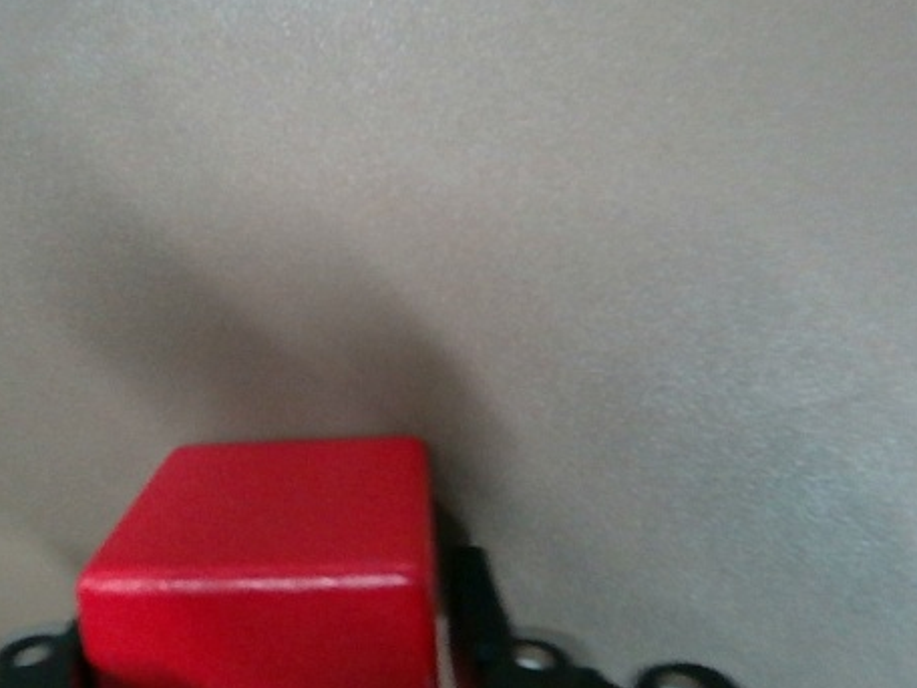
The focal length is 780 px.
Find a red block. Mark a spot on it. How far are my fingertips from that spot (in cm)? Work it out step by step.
Where the fingertips would meet: pixel (305, 617), depth ≈ 16.4 cm
Red block: pixel (256, 600), depth ≈ 10.7 cm
Forward = object depth - fingertip depth = 10.7 - 16.4 = -5.7 cm
Right of the fingertips ≈ -0.3 cm
Down from the fingertips ≈ -2.4 cm
Straight-line distance = √(forward² + right² + down²) = √((-5.7)² + (-0.3)² + (-2.4)²) = 6.2 cm
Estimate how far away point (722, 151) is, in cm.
13.3
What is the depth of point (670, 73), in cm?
13.1
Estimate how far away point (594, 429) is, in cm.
14.6
